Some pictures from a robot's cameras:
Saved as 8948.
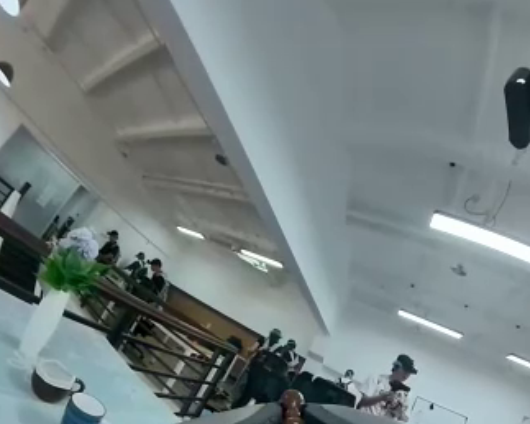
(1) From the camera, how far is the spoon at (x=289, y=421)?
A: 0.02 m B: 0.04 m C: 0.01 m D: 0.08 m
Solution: D
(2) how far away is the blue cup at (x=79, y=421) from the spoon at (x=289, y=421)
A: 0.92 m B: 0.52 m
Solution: B
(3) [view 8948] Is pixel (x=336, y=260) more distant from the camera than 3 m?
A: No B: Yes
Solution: B
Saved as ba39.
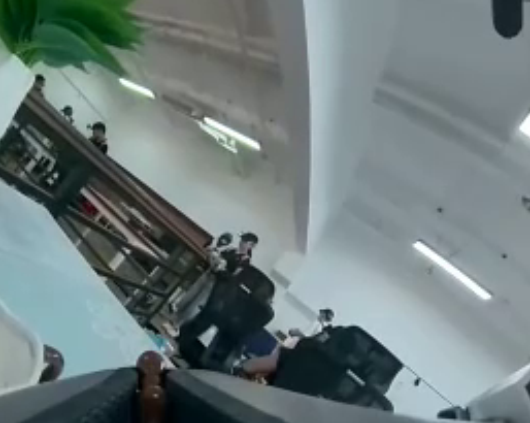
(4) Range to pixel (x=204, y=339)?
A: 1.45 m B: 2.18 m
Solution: B
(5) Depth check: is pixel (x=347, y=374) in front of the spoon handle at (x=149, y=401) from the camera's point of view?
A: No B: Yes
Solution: A
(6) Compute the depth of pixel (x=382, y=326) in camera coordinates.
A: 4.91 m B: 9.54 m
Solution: A
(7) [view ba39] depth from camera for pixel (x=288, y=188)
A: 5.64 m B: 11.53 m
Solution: A
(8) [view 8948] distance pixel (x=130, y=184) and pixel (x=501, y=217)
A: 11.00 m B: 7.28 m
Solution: B
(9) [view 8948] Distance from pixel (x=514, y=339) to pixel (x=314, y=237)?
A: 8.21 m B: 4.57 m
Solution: B
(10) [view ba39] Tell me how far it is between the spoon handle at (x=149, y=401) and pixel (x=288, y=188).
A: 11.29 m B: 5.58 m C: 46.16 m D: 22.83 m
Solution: B
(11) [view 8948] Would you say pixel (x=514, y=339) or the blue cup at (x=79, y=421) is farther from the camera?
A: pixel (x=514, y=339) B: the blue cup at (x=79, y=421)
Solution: A
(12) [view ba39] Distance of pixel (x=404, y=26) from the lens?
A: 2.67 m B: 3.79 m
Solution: A
